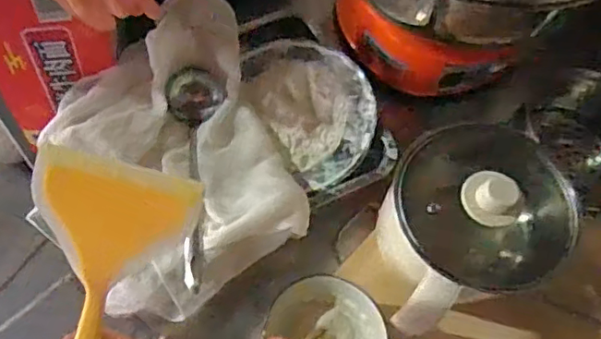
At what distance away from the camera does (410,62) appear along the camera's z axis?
0.726m

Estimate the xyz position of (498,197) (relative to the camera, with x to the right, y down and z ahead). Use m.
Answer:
(0.170, 0.026, 0.558)

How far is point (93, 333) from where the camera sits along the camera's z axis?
400mm

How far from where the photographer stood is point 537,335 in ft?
2.234

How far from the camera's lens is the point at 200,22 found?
0.677 meters

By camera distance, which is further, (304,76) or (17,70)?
(304,76)

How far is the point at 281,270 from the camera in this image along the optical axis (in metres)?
0.727

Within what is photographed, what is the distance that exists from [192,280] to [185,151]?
0.523ft

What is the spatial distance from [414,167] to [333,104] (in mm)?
133

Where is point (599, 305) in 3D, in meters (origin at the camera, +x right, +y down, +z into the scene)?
(0.306, 0.146, 0.676)

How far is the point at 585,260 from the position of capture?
0.691m

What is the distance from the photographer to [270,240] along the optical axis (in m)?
0.635

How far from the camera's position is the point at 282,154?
70.7 centimetres

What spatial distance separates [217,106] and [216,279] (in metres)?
0.211

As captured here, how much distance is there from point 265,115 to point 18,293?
93.7 centimetres

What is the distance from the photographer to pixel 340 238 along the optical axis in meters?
0.718

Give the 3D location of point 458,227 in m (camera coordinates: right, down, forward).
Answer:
(0.160, 0.064, 0.655)

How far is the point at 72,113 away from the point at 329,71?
0.318 metres

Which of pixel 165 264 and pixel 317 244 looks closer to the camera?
pixel 165 264

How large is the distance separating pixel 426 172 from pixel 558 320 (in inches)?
8.52

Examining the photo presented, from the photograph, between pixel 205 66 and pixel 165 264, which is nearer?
pixel 165 264
